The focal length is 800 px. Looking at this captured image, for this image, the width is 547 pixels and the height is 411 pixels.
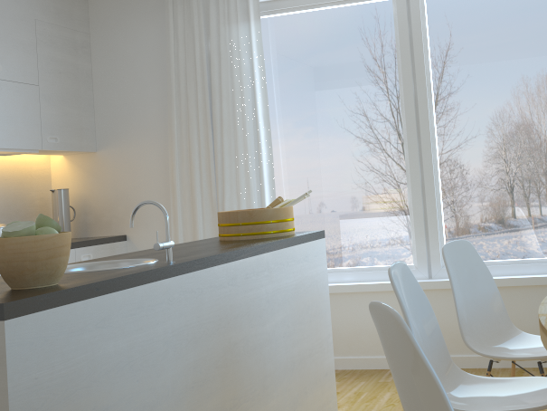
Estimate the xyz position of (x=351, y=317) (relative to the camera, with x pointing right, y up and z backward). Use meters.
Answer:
(0.50, -0.72, -5.19)

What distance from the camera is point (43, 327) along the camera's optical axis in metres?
2.05

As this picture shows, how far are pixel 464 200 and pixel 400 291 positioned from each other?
2.56 m

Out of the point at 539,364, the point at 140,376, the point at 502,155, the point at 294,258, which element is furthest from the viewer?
the point at 502,155

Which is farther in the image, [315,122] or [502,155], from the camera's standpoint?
[315,122]

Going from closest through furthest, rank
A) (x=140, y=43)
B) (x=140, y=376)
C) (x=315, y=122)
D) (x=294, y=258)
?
1. (x=140, y=376)
2. (x=294, y=258)
3. (x=315, y=122)
4. (x=140, y=43)

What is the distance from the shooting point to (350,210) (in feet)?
17.3

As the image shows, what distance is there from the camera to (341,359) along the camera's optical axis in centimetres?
522

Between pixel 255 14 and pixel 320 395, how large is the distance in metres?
2.61

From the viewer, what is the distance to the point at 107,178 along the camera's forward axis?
581 cm

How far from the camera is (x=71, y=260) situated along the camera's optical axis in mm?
5180

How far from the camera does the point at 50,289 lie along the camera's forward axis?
2172 mm

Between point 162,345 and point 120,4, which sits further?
point 120,4

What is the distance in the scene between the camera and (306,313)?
3.81 metres

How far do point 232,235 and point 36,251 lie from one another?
1735 millimetres

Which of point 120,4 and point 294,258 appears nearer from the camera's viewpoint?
point 294,258

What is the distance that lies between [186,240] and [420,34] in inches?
81.8

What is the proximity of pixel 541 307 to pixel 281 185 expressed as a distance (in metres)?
3.04

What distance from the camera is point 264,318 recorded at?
334 cm

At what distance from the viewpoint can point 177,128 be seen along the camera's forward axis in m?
5.53

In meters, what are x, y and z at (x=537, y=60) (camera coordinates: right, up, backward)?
(1.63, 0.89, -4.78)

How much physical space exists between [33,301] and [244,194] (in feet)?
11.0

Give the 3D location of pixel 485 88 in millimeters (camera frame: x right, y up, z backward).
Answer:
(1328, 733, -4904)
